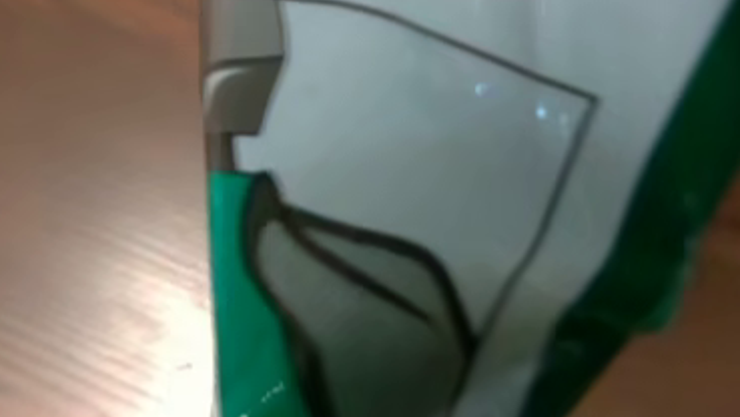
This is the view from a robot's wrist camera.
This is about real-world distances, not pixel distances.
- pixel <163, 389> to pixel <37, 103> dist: 137 mm
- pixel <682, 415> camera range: 259 mm
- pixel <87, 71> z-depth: 261 mm
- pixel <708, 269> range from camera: 249 mm
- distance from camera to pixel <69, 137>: 266 mm
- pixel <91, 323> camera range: 279 mm
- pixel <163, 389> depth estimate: 281 mm
